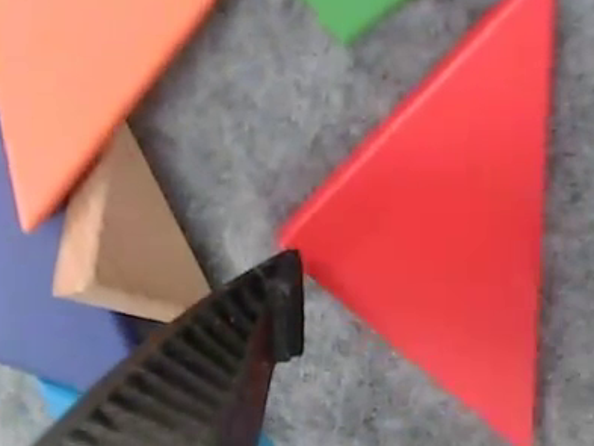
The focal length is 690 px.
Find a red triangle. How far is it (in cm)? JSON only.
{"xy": [449, 195], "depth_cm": 12.4}
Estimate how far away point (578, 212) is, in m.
0.132
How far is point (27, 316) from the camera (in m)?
0.124
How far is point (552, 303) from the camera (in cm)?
13.8
